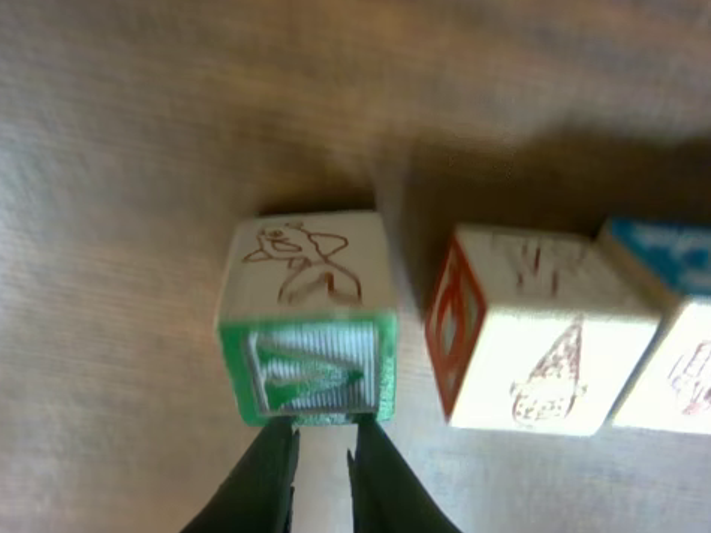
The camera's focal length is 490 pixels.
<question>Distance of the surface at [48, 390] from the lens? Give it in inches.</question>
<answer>5.0 in.</answer>
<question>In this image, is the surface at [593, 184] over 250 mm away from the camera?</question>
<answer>No.</answer>
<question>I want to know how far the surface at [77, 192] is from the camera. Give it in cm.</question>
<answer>9.8 cm.</answer>
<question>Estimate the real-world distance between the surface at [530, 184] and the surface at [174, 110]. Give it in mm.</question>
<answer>73 mm.</answer>
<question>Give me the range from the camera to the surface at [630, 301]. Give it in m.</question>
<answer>0.088 m.</answer>
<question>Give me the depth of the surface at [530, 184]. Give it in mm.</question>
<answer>102 mm.</answer>
